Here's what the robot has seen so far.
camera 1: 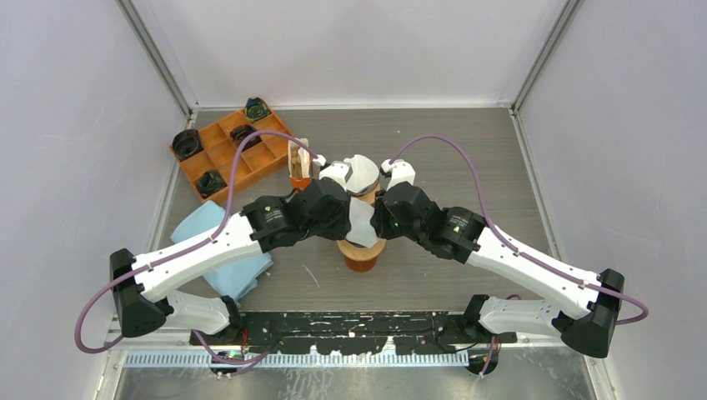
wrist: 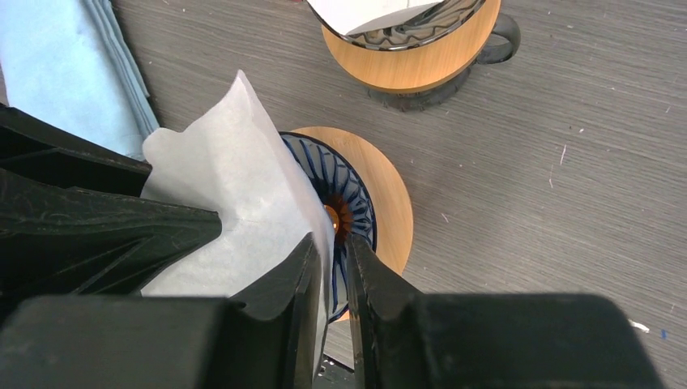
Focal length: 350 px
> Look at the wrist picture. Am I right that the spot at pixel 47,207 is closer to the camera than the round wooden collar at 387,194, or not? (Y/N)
Y
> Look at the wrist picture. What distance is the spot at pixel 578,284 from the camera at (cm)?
Around 30.0 centimetres.
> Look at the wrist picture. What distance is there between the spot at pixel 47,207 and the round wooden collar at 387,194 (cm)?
Just about 15.3 centimetres.
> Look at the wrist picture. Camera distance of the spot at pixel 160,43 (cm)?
41.1 centimetres or so.
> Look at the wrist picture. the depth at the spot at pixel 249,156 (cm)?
Close to 14.5 centimetres.
